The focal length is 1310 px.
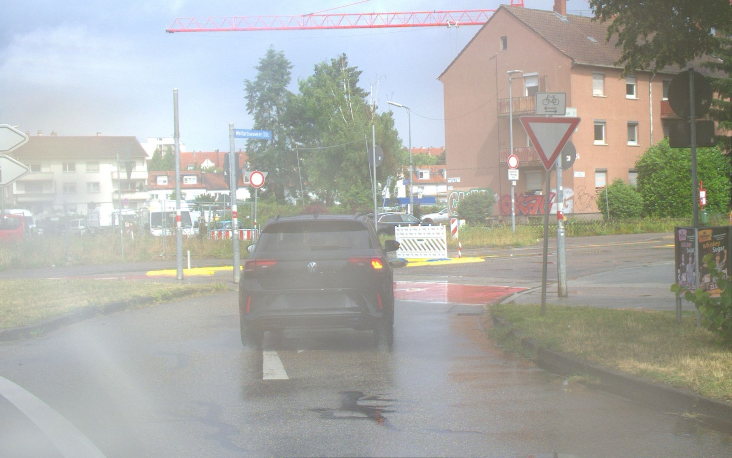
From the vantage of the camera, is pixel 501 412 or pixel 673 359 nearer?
pixel 501 412

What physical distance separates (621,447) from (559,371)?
4906 mm

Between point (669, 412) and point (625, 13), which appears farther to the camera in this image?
point (625, 13)

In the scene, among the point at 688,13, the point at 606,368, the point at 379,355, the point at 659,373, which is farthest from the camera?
the point at 688,13

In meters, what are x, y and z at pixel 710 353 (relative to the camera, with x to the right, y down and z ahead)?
(3.42, 1.27, 12.87)

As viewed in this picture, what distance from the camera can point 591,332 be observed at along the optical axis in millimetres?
15080

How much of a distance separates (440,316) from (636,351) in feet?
7.25

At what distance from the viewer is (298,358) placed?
14.2 meters

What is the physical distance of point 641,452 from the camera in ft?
27.7

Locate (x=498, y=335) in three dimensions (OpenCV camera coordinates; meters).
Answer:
(1.67, 1.37, 16.21)

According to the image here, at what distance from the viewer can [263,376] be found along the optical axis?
1424cm

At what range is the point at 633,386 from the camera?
36.6 feet

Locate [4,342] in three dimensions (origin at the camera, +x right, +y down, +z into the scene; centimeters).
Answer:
(-453, 148, 1648)

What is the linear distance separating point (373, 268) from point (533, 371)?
7.15 ft

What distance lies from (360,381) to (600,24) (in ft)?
20.6

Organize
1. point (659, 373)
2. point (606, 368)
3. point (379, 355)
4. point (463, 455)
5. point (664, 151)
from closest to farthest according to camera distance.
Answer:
point (463, 455), point (659, 373), point (606, 368), point (379, 355), point (664, 151)

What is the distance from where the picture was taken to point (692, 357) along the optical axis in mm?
12596

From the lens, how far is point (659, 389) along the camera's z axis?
10585mm

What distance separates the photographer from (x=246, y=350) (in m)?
14.2

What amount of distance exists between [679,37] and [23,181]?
35.2ft

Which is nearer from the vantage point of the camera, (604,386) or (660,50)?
(604,386)

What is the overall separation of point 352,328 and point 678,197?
60769 mm

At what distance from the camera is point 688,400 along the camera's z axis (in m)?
10.2
